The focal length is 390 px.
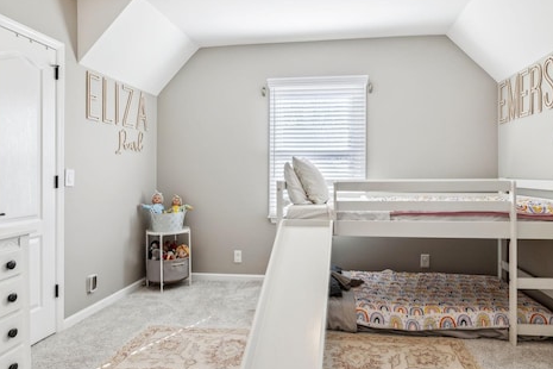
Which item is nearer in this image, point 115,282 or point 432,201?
point 432,201

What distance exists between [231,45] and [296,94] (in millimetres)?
886

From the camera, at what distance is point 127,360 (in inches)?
96.3

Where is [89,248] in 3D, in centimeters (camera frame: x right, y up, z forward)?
(-152, -51, 330)

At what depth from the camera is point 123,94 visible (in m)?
3.67

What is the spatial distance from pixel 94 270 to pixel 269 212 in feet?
5.54

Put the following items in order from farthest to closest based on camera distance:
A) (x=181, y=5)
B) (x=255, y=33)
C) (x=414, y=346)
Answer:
(x=255, y=33)
(x=181, y=5)
(x=414, y=346)

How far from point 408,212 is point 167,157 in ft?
8.87

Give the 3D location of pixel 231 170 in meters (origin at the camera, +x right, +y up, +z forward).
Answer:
(-0.48, 0.15, 4.21)

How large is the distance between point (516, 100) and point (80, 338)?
3.87 m

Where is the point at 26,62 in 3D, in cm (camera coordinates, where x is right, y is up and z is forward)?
(-164, 80, 264)

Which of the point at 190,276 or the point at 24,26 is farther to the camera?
the point at 190,276

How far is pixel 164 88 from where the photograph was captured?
4.30 meters

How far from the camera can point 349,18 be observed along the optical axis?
11.2 ft

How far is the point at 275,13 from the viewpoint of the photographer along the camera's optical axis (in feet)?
11.0

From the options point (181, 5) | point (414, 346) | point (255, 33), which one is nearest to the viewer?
point (414, 346)

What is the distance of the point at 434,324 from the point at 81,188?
112 inches

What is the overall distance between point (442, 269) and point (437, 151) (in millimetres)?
1160

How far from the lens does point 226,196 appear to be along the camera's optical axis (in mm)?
4222

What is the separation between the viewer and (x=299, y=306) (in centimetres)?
225

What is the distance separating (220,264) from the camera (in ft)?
13.9

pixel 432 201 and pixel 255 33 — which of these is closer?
pixel 432 201

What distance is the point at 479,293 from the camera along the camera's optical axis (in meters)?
3.12
